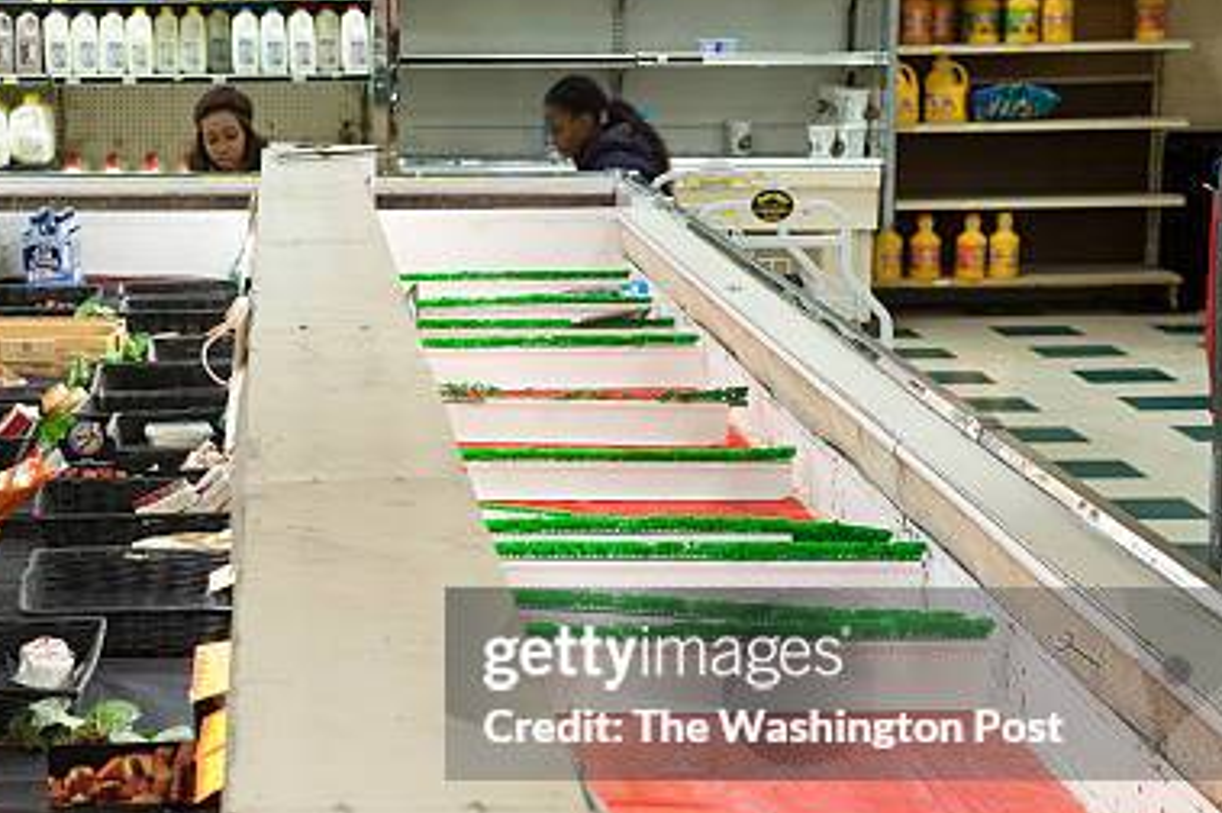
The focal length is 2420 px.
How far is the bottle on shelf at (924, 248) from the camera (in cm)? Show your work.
Opposite edges: (924, 213), (924, 283)
True size ≈ 31.1 cm
Apparent size = 283 − 213 = 70 px
Distance = focal length × true size ÷ apparent size = 2420 × 31.1 ÷ 70 = 1075.2 cm
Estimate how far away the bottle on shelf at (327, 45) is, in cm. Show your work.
Opposite edges: (327, 7), (328, 74)
True size ≈ 26.3 cm
Apparent size = √((328 − 327)² + (74 − 7)²) = 67 px
Distance = focal length × true size ÷ apparent size = 2420 × 26.3 ÷ 67 = 949.9 cm
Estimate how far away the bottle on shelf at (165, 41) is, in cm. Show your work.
Opposite edges: (166, 6), (166, 76)
True size ≈ 27.1 cm
Apparent size = 76 − 6 = 70 px
Distance = focal length × true size ÷ apparent size = 2420 × 27.1 ÷ 70 = 936.9 cm
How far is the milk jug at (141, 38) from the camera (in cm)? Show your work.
Opposite edges: (136, 7), (140, 78)
True size ≈ 27.4 cm
Apparent size = √((140 − 136)² + (78 − 7)²) = 71 px
Distance = focal length × true size ÷ apparent size = 2420 × 27.4 ÷ 71 = 933.9 cm
